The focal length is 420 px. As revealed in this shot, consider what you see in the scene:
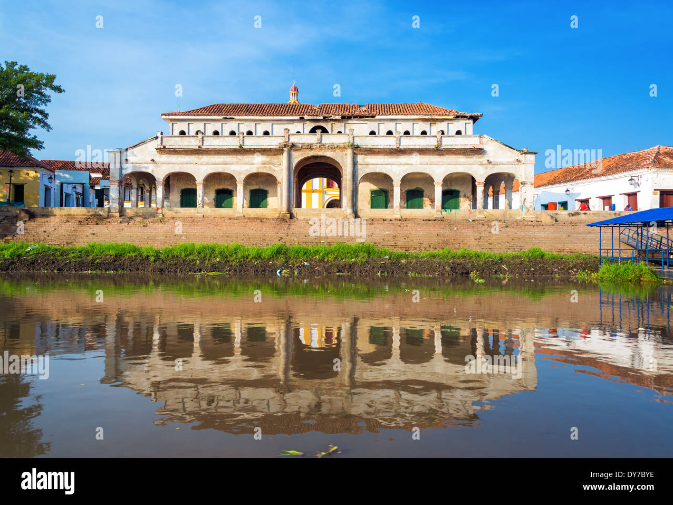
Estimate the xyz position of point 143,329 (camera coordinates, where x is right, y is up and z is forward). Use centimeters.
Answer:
(-307, -121, 676)

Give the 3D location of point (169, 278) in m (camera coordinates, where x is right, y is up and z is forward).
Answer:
(-6.56, -1.01, 16.64)

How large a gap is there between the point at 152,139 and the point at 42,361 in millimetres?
25459

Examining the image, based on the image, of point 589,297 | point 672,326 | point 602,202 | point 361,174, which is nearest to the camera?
point 672,326

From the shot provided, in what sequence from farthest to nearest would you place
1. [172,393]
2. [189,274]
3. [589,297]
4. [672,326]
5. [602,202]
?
[602,202]
[189,274]
[589,297]
[672,326]
[172,393]

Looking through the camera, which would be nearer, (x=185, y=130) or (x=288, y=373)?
(x=288, y=373)

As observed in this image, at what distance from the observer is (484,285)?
15.0 meters

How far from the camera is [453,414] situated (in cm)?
339

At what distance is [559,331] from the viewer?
683 cm

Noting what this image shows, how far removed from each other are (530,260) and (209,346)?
17686 mm

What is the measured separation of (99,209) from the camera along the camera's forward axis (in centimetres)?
2499

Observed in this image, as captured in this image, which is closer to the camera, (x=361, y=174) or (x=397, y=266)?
(x=397, y=266)

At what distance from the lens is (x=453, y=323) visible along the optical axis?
24.2 ft

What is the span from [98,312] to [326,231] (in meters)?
16.0

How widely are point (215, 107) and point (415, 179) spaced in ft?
52.2

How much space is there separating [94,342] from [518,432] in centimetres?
538

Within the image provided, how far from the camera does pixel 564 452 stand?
2793 mm

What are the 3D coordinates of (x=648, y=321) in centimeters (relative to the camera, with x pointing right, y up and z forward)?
(570, -126, 774)

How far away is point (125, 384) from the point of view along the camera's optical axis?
4099mm

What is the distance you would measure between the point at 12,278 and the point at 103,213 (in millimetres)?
9876

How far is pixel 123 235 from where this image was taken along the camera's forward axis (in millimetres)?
22434

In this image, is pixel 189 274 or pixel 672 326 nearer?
pixel 672 326

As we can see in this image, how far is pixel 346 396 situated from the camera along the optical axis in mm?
3777
